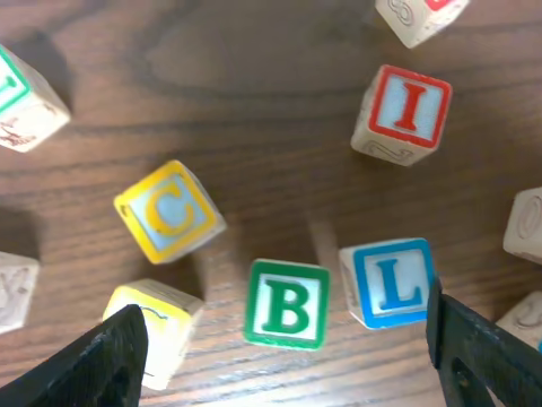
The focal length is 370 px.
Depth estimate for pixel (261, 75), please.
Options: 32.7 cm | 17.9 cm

17.9 cm

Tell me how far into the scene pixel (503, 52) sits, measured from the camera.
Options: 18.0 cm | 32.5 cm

18.0 cm

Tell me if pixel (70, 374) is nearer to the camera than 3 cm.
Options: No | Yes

No

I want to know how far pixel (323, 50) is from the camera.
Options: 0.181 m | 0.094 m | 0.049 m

0.181 m

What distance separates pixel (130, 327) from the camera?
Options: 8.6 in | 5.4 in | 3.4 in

3.4 in

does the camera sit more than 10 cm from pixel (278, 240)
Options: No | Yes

Yes

